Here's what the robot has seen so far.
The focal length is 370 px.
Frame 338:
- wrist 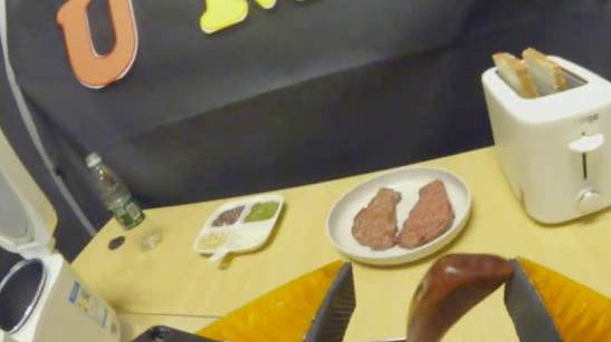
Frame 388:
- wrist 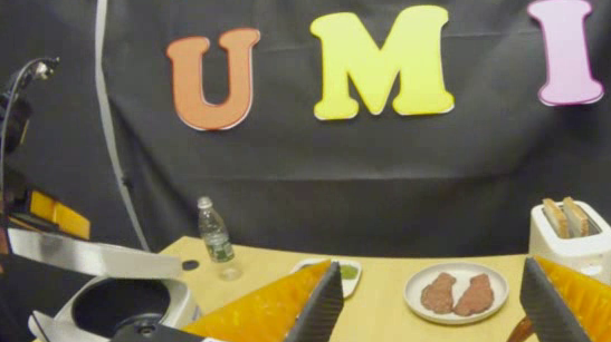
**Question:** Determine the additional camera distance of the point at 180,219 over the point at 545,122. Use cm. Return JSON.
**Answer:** {"estimate_cm": 46.1}

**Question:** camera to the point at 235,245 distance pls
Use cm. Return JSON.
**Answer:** {"estimate_cm": 103.0}

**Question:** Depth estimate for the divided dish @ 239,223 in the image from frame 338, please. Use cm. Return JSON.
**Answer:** {"estimate_cm": 62.4}

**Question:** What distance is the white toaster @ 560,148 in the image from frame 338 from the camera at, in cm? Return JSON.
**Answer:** {"estimate_cm": 27.8}

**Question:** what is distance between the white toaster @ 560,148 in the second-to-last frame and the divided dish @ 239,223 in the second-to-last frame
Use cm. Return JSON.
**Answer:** {"estimate_cm": 51.2}

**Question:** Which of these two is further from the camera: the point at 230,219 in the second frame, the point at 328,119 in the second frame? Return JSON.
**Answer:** {"estimate": "point at 230,219 in the second frame"}

